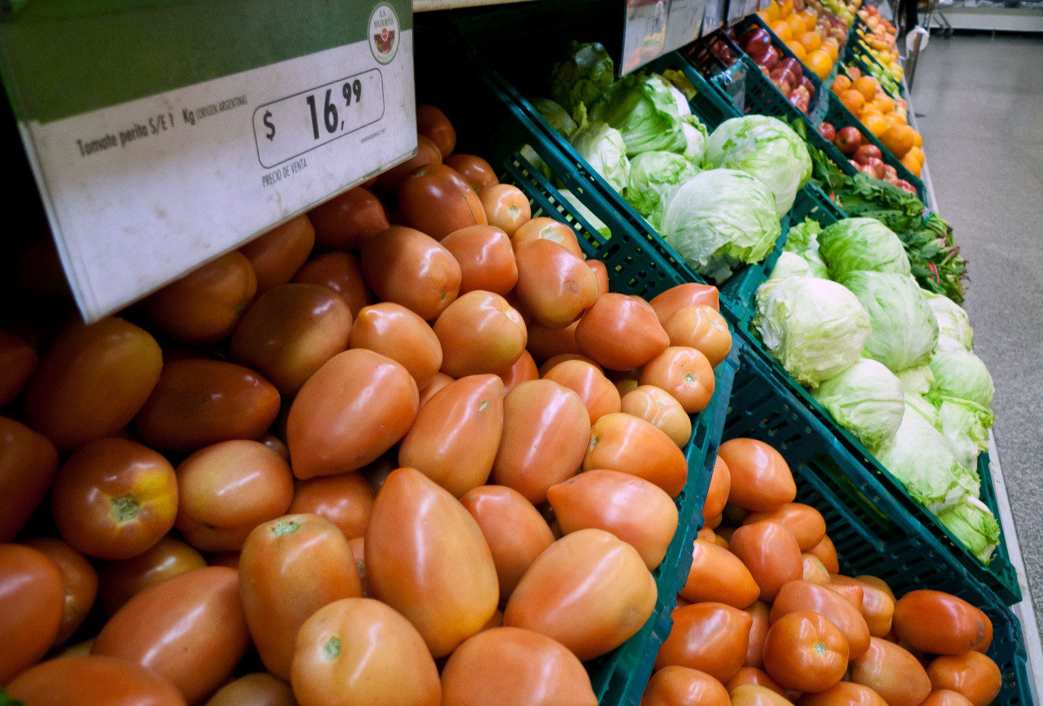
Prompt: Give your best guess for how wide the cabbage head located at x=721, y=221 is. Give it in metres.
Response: 0.130 m

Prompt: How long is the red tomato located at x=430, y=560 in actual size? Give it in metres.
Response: 0.093 m

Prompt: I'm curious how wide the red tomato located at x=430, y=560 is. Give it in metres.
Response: 0.062 m

